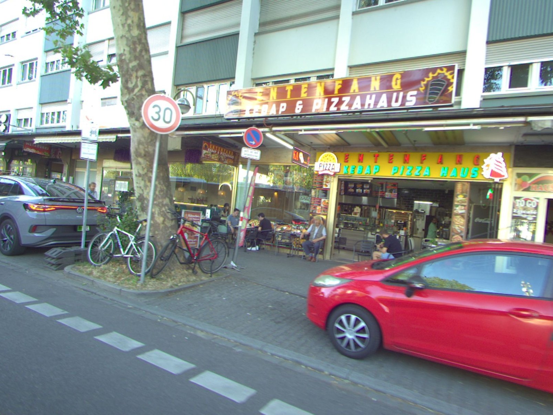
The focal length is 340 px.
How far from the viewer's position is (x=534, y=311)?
9.78 ft

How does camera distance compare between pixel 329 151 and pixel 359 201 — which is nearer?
pixel 329 151

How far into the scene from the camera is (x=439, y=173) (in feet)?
28.5

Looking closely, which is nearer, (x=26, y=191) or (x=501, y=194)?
(x=26, y=191)

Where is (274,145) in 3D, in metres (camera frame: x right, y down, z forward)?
(-0.07, -1.95, 11.15)

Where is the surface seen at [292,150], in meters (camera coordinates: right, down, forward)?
(0.51, -1.76, 11.06)

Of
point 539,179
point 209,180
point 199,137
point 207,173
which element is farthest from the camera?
point 209,180

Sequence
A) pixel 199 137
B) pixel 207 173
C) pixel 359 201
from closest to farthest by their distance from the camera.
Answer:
1. pixel 199 137
2. pixel 359 201
3. pixel 207 173

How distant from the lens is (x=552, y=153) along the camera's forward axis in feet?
24.9

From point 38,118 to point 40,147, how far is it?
301 centimetres

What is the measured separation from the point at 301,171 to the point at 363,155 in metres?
3.74

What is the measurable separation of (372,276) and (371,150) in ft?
21.6

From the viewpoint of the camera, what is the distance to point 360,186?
13.2 metres

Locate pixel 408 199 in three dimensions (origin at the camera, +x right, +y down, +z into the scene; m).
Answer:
(5.72, -0.33, 14.68)

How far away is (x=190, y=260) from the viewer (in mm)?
6433

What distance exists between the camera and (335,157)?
10.1m

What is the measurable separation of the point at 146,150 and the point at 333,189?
6119 millimetres

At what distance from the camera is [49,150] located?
17830 millimetres

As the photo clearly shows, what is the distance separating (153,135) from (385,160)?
6350 millimetres

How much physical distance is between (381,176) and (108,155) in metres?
12.8

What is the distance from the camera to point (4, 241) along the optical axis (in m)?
7.16

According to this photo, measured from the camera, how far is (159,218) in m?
6.17

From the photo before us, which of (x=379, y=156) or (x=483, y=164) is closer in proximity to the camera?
(x=483, y=164)
